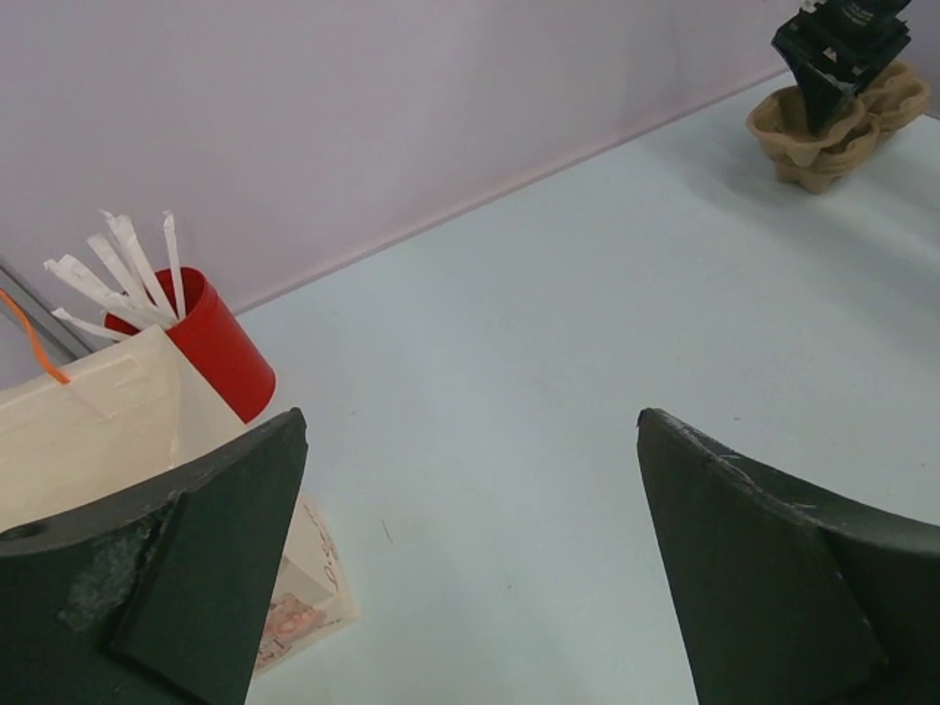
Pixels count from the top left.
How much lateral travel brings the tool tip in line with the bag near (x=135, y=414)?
Left 220 mm.
